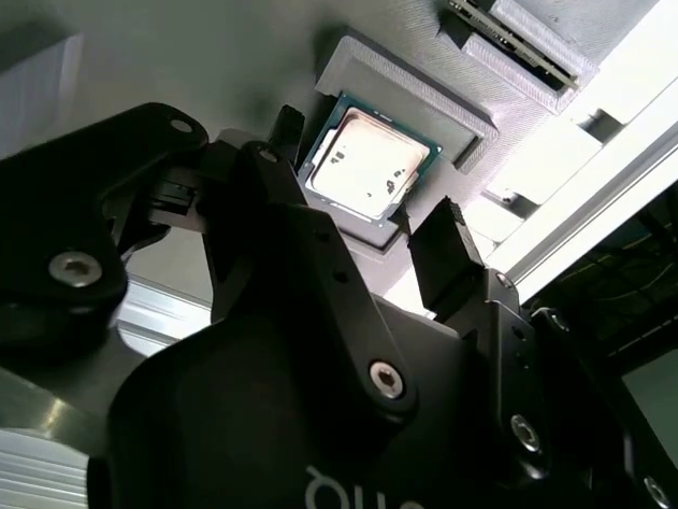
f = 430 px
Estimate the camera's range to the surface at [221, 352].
7 cm.

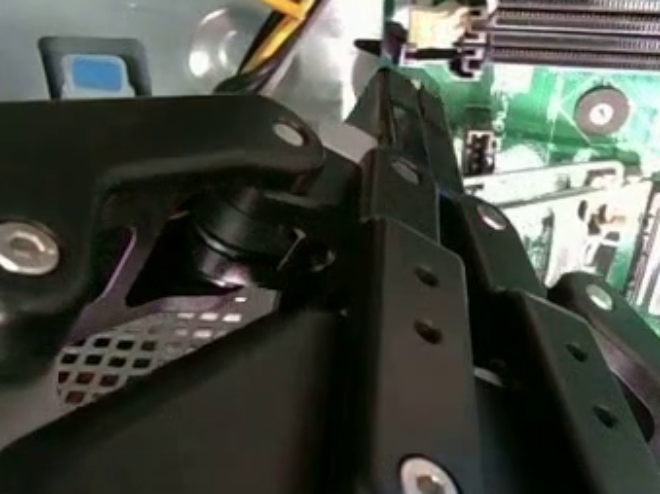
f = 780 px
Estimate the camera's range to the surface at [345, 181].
13 cm.

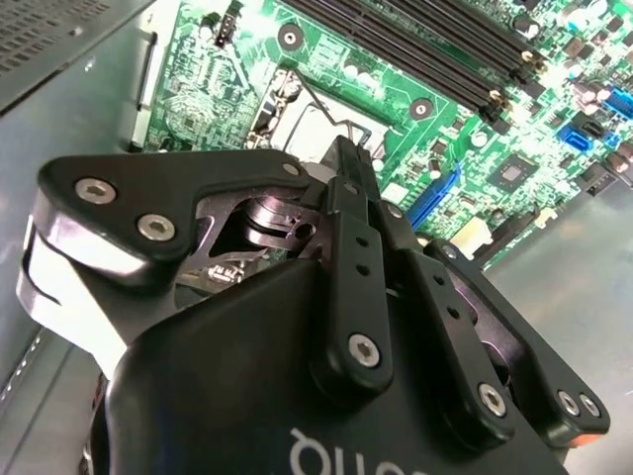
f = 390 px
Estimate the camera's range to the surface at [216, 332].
7 cm.

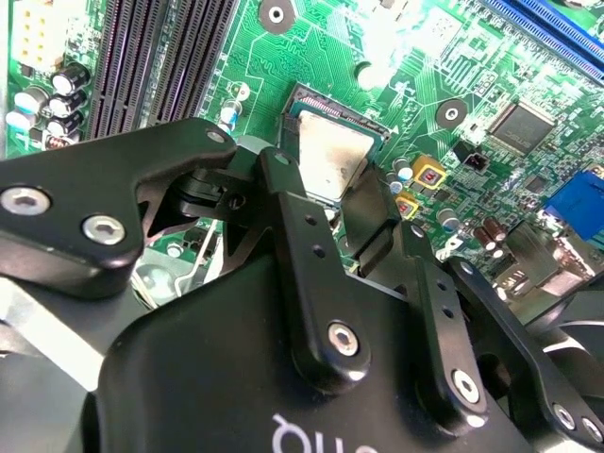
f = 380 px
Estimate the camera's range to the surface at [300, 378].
6 cm.

